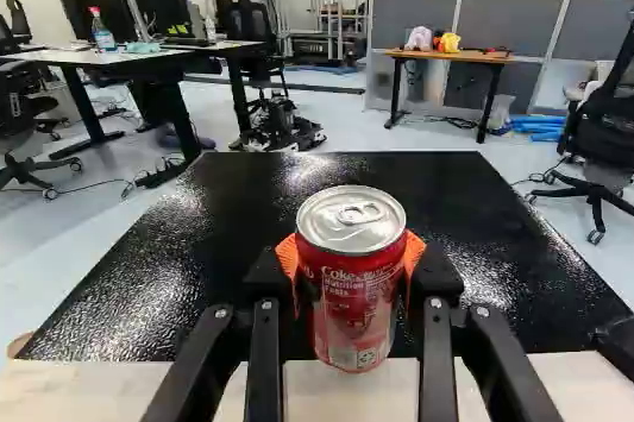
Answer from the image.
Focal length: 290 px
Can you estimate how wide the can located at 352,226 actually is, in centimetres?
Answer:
about 4.4 centimetres
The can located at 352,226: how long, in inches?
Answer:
about 4.4 inches
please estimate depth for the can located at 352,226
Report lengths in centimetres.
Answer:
about 13.7 centimetres
